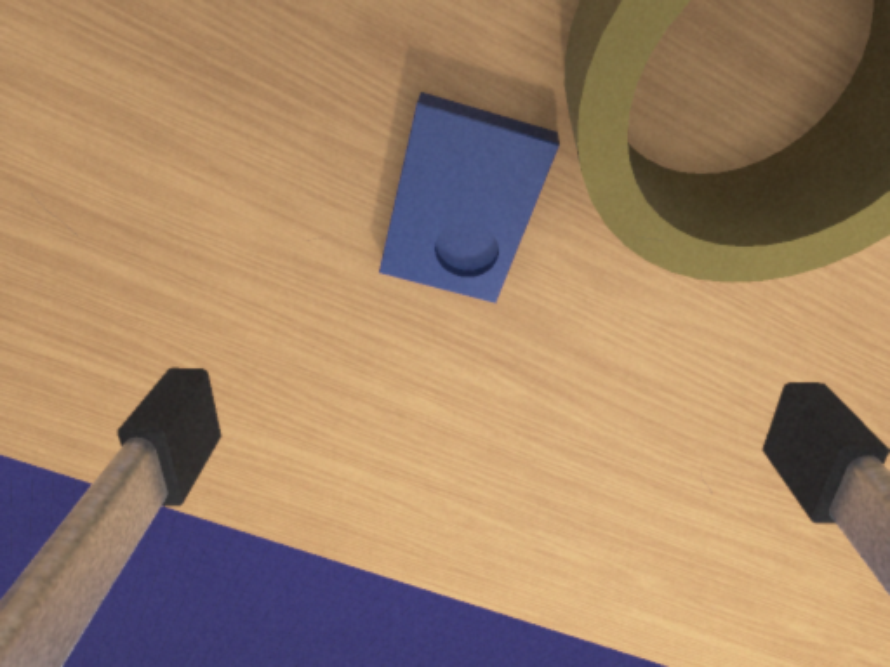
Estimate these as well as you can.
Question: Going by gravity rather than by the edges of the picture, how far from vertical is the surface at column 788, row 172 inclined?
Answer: 0 deg

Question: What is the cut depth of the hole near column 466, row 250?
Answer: 0.5 centimetres

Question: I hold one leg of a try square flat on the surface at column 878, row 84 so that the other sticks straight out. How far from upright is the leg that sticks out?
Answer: 90 deg

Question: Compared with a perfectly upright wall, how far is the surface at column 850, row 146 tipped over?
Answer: 0 deg

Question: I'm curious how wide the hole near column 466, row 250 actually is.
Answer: 2.4 centimetres

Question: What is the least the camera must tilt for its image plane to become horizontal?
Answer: 40 deg

